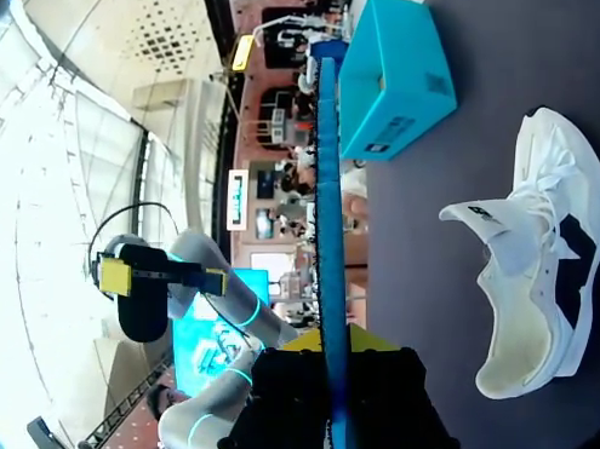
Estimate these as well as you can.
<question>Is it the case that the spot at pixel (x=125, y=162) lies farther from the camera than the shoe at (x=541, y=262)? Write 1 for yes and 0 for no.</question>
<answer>1</answer>
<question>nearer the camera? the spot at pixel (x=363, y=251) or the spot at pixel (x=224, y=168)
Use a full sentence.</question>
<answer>Between the spot at pixel (x=363, y=251) and the spot at pixel (x=224, y=168), the lens is nearest to the spot at pixel (x=363, y=251).</answer>
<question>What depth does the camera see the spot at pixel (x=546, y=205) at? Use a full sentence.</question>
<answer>Along the camera's viewing axis, the spot at pixel (x=546, y=205) is 0.13 m out.</answer>
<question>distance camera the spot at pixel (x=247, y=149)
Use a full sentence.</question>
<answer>Looking through the camera, the spot at pixel (x=247, y=149) is about 6.80 m away.</answer>
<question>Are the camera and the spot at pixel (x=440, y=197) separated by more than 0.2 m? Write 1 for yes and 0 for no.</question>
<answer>1</answer>
